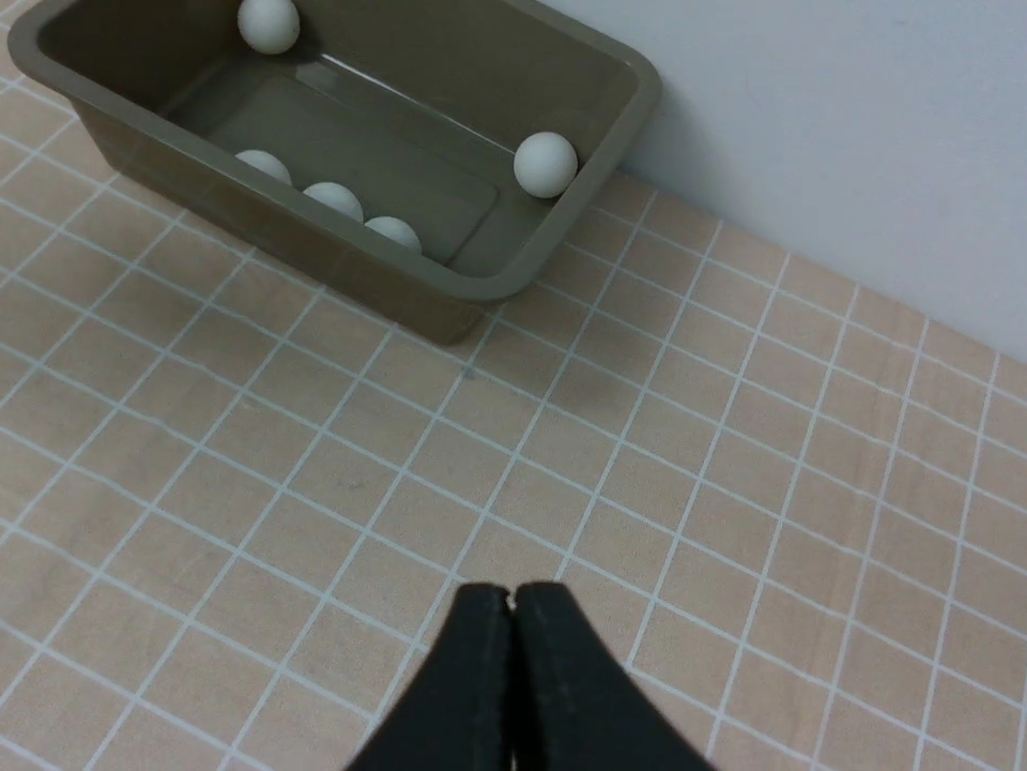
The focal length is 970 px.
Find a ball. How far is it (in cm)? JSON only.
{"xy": [547, 156], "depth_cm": 59.1}
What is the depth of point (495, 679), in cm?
9.2
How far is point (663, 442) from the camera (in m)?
0.539
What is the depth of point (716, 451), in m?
0.541
